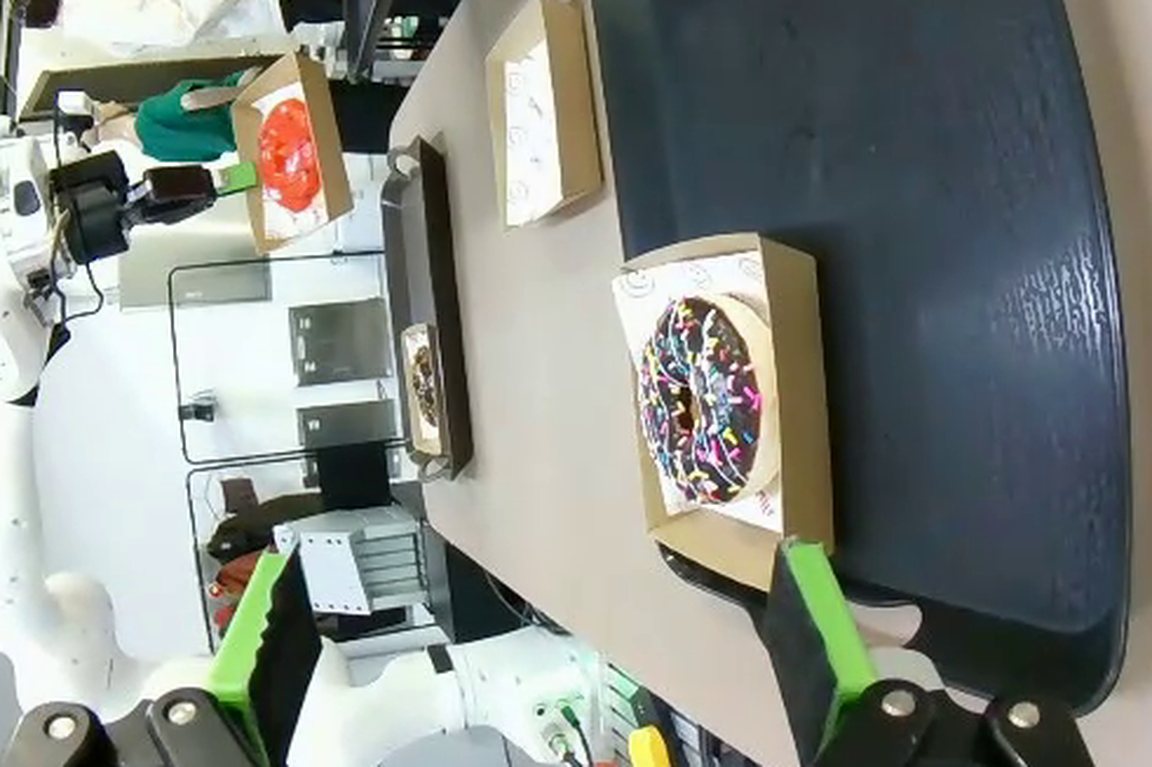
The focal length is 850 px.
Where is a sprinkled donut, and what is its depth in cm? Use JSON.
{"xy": [709, 416], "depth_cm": 35.5}
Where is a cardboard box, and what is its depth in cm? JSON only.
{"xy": [735, 547], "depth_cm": 34.8}
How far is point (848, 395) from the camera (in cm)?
31.8
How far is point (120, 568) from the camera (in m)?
3.73
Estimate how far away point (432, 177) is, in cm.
91.5
